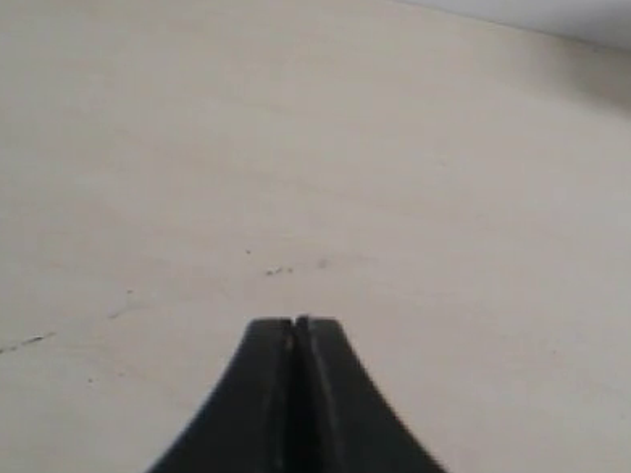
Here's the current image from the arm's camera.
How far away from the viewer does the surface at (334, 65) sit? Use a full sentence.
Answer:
Along the camera's viewing axis, the surface at (334, 65) is 0.545m out.
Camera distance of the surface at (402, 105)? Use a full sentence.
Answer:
The photo places the surface at (402, 105) at a depth of 0.521m.
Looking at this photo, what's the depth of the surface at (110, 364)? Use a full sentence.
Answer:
From the look of it, the surface at (110, 364) is 0.321m from the camera.
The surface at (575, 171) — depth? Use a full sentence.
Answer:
From where the picture was taken, the surface at (575, 171) is about 0.500m away.
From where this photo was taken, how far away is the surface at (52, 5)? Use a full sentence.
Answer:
The z-distance from the camera to the surface at (52, 5) is 0.526m.
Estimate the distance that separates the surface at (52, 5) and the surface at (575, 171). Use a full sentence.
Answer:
A straight line from the surface at (52, 5) to the surface at (575, 171) would be 0.361m long.
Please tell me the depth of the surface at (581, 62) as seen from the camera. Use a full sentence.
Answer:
The surface at (581, 62) is at a depth of 0.627m.
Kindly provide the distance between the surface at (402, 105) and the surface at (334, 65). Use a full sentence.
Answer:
The surface at (402, 105) and the surface at (334, 65) are 0.060m apart.
